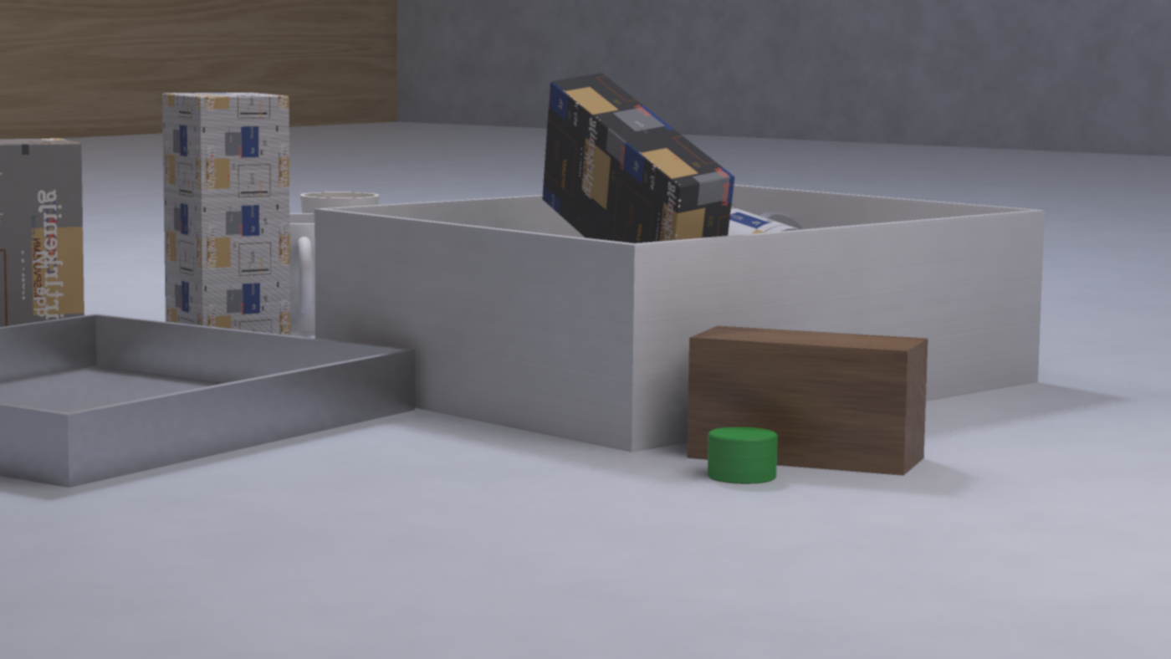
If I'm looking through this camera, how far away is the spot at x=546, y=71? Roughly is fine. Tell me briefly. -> Roughly 5.1 m from the viewpoint.
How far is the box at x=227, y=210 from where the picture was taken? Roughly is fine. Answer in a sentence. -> It's roughly 1.7 m from the lens.
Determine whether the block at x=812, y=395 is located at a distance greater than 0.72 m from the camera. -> yes
